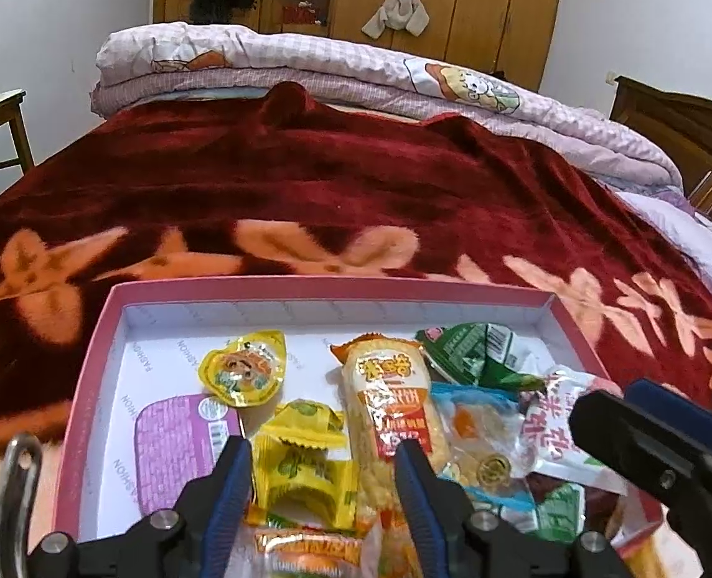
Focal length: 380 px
(1) I'd like to know which is nearer the camera: the green pack at (472,352) or the long orange cracker pack at (389,414).
Solution: long orange cracker pack
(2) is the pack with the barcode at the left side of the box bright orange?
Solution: no, that pack is purple.
(3) What depth would a depth sensor at the camera report for the point at (177,185) (centimeters)?
Solution: 32.2
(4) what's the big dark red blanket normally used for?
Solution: keeping warm in bed
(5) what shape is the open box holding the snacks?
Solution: rectangular
(6) How far off is the dark red flowered blanket at (336,185) from whoever took this picture (centimeters)?
Solution: 39.5
